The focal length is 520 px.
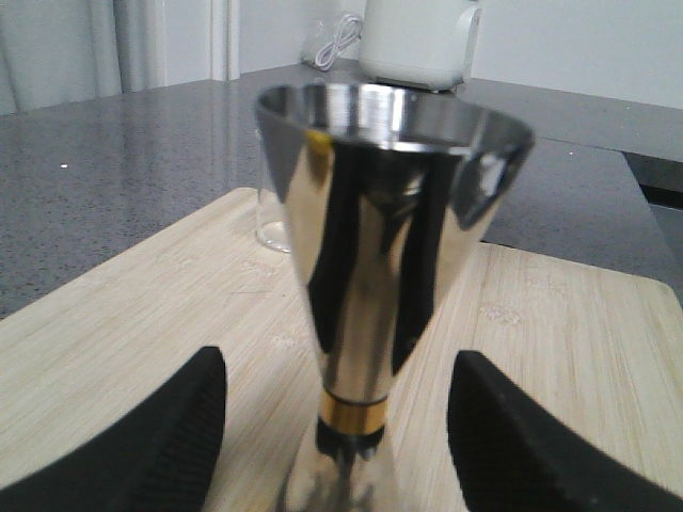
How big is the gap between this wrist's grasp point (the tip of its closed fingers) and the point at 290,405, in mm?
75

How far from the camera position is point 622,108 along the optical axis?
3.476ft

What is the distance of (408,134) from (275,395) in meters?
0.117

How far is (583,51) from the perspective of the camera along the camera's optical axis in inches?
46.06

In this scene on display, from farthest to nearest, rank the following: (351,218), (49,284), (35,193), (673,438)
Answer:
(35,193)
(49,284)
(673,438)
(351,218)

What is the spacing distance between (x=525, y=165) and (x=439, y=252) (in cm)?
54.0

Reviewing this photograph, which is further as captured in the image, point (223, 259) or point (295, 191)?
point (223, 259)

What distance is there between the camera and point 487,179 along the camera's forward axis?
74 mm

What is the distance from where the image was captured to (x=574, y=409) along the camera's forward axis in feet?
0.653

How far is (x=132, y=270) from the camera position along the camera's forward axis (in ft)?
0.834

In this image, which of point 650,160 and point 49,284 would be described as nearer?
point 49,284

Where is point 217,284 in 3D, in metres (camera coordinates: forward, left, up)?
(0.251, 0.060, -0.024)

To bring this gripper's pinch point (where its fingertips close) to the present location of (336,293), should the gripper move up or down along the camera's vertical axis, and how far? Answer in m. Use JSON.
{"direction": "up", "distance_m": 0.023}

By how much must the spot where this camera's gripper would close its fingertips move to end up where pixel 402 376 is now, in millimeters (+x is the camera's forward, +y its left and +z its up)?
(89, -24, -22)

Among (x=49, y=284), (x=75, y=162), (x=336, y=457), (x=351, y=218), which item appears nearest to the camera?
(x=351, y=218)

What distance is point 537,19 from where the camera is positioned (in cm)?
117.6

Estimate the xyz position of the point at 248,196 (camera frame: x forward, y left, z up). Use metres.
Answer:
(0.359, 0.064, 0.026)

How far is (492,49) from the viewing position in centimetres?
122.9

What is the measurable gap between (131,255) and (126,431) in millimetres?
203

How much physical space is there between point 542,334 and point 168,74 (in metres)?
0.694

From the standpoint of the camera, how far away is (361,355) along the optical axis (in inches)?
3.70

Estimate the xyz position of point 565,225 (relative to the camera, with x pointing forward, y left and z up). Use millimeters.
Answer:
(426, -180, 7)

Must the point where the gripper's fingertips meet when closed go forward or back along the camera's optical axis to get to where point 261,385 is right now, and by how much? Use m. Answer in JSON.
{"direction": "forward", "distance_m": 0.076}

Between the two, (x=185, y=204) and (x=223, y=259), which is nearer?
(x=223, y=259)

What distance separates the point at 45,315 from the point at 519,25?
3.986ft

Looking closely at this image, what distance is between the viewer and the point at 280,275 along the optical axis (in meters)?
0.265

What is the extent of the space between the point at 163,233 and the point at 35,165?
0.203 m
